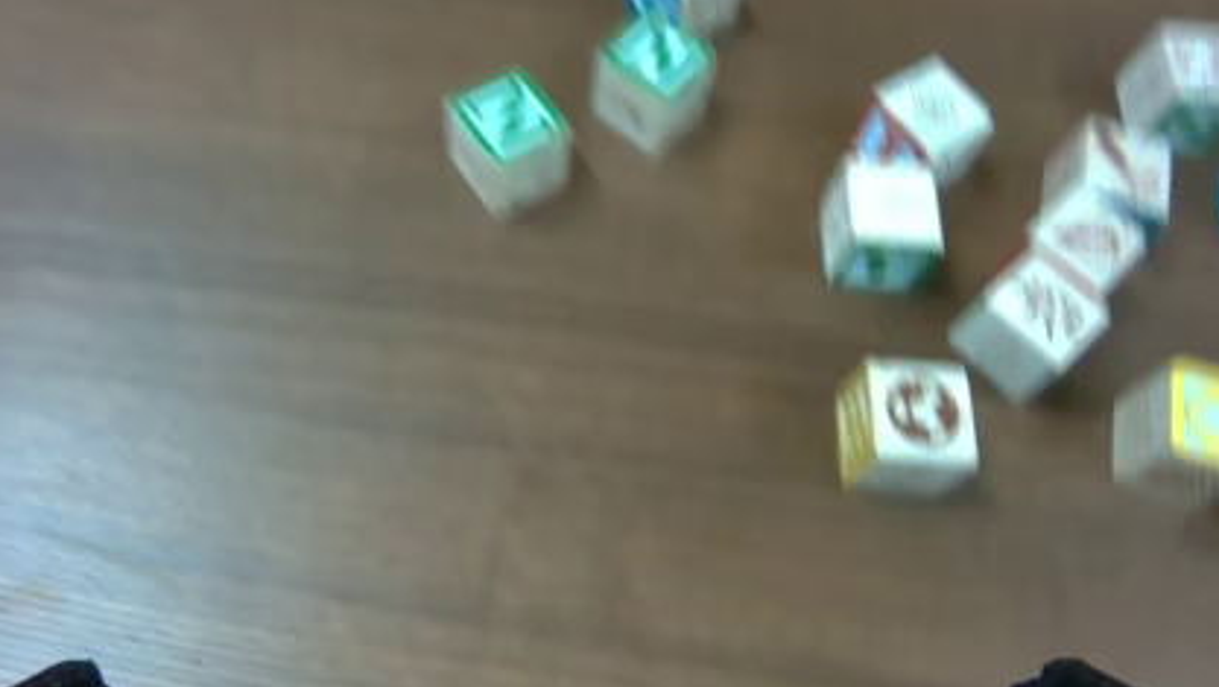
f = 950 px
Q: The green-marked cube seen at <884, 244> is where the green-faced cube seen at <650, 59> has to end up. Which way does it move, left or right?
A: Right.
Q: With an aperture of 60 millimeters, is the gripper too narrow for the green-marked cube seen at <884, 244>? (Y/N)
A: N.
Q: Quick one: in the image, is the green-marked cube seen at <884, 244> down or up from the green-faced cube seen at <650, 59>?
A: Down.
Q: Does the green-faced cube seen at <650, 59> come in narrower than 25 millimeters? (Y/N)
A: N.
